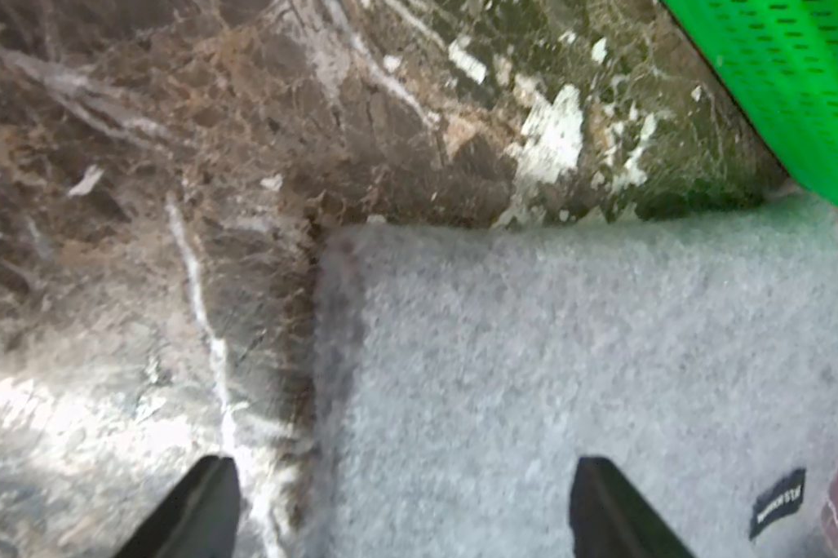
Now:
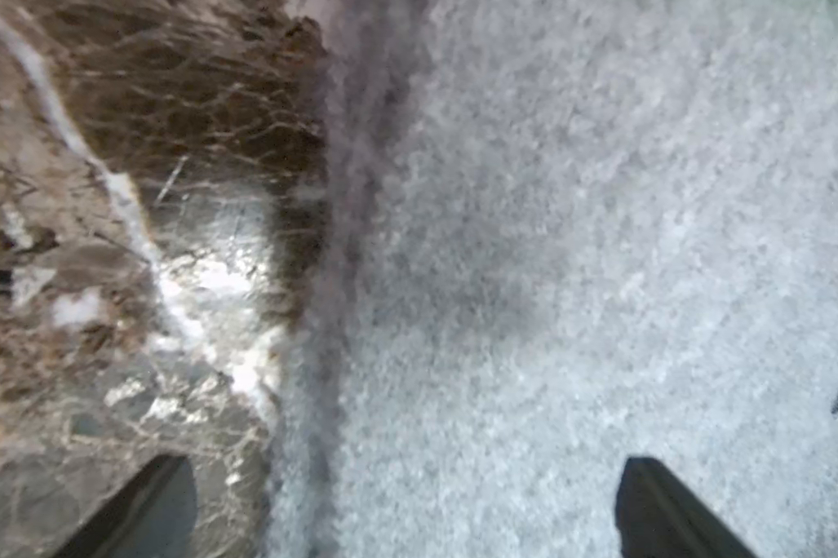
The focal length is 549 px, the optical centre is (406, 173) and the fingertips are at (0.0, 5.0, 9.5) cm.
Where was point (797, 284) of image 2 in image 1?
[673, 444]
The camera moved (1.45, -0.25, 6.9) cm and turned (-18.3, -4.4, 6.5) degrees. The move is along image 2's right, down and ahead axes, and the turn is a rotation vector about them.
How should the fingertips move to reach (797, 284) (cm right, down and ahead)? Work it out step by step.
Same point in image 1: (673, 444)
Lens distortion: small
Corrected for the turn = (673, 444) rotated by (18.3, 4.4, -6.5) degrees = (719, 225)
Disparity in x = 719 − 797 = -78 px
Pixels from centre = 719 − 406 = 313 px
Depth = (focal length × move right − pixels from centre × move ahead) / disparity = (549 × 1.45 − 313 × 6.9) / (-78) = (796.05 − 2159.7) / (-78) = -1363.65 / (-78) = 17.5 cm
Right of the camera ≈ 12.5 cm
Down from the camera ≈ 3.3 cm
Offset = (right, down, depth) − fingertips = (12.5, 3.3, 17.5) − (0.0, 5.0, 9.5) = (12.5, -1.7, 8.0) cm
Would closing now pinch that exact spot? no
